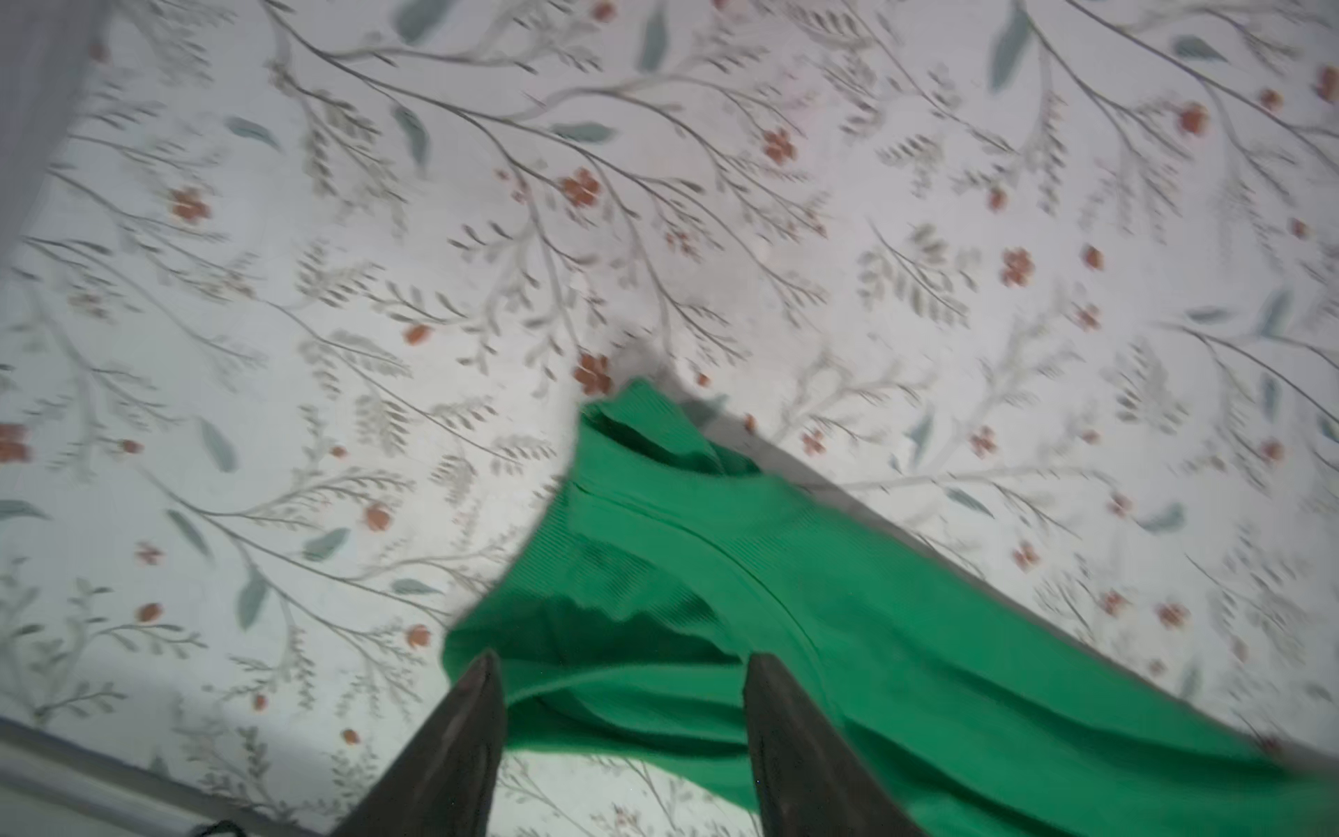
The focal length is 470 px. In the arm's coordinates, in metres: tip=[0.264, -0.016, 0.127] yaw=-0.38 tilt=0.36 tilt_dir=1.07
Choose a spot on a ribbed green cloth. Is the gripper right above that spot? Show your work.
Ribbed green cloth: pixel (681, 568)
Where the gripper would land: (615, 515)
Gap right in the image ≈ 0.029 m
Gap up in the image ≈ -0.025 m
Image right, in the arm's axes = (cos(yaw), sin(yaw)) = (cos(-0.38), sin(-0.38)) = (0.929, -0.371)
Image up, in the arm's axes = (-sin(yaw), cos(yaw)) = (0.371, 0.929)
Move = gap right × image right + gap up × image up = 0.029 × (0.929, -0.371) + (-0.025) × (0.371, 0.929) = (0.018, -0.034) m
Target = tip + move = (0.264, -0.016) + (0.018, -0.034) = (0.282, -0.050) m
Distance to move = √(0.018² + (-0.034)²) = 0.038 m
Lined up (within 0.02 m)? 0.038 ≥ 0.02, so no
